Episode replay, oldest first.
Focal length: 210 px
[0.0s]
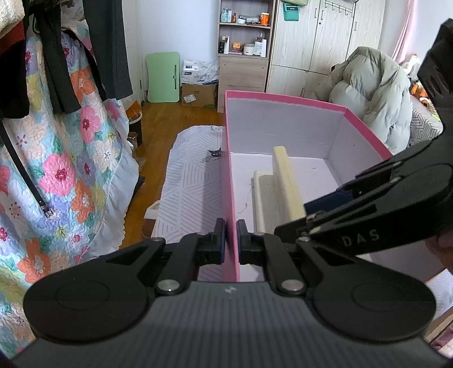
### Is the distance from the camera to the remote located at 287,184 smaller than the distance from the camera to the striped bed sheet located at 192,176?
yes

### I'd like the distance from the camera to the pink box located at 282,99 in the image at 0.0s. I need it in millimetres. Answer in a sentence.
The range from the camera to the pink box located at 282,99 in the image at 0.0s is 292 millimetres.

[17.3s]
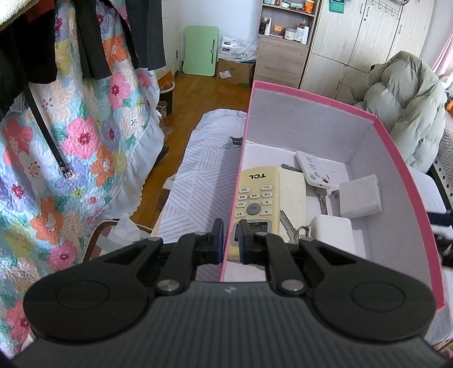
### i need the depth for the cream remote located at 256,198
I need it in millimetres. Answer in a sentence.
From where the picture was taken, the cream remote located at 256,198 is about 240 millimetres away.

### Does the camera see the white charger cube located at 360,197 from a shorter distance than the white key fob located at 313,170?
yes

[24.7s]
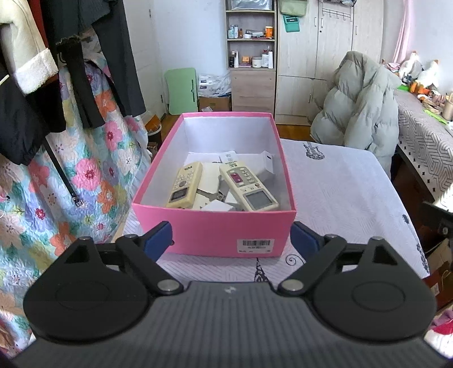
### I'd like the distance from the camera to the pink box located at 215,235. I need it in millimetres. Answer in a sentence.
Along the camera's viewing axis, the pink box located at 215,235 is 264 millimetres out.

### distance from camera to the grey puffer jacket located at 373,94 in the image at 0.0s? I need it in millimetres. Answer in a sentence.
Along the camera's viewing axis, the grey puffer jacket located at 373,94 in the image at 0.0s is 787 millimetres out.

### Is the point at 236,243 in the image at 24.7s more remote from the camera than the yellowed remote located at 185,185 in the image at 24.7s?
no

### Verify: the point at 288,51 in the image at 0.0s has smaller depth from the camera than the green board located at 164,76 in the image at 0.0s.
yes

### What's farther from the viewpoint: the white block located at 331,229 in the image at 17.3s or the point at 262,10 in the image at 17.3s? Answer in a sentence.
Ranking the white block located at 331,229 in the image at 17.3s and the point at 262,10 in the image at 17.3s by depth, the farther comes out as the point at 262,10 in the image at 17.3s.

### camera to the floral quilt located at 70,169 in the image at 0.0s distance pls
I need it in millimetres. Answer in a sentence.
Seen from the camera, the floral quilt located at 70,169 in the image at 0.0s lies at a depth of 582 millimetres.

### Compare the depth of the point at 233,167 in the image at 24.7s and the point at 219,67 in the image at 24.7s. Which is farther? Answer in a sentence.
Seen from the camera, of the point at 233,167 in the image at 24.7s and the point at 219,67 in the image at 24.7s the further one is the point at 219,67 in the image at 24.7s.

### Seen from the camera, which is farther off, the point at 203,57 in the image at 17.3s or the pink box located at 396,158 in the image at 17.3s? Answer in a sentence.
Of the point at 203,57 in the image at 17.3s and the pink box located at 396,158 in the image at 17.3s, the more remote from the camera is the point at 203,57 in the image at 17.3s.

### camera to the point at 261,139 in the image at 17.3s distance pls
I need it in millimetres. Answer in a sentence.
The distance between the camera and the point at 261,139 in the image at 17.3s comes out to 339 millimetres.

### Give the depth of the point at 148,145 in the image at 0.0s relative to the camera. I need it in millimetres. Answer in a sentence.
The point at 148,145 in the image at 0.0s is at a depth of 1608 millimetres.

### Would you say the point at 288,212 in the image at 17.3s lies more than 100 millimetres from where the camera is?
yes

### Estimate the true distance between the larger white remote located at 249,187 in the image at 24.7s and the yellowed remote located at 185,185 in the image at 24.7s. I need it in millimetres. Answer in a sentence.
A straight line from the larger white remote located at 249,187 in the image at 24.7s to the yellowed remote located at 185,185 in the image at 24.7s would be 120 millimetres long.

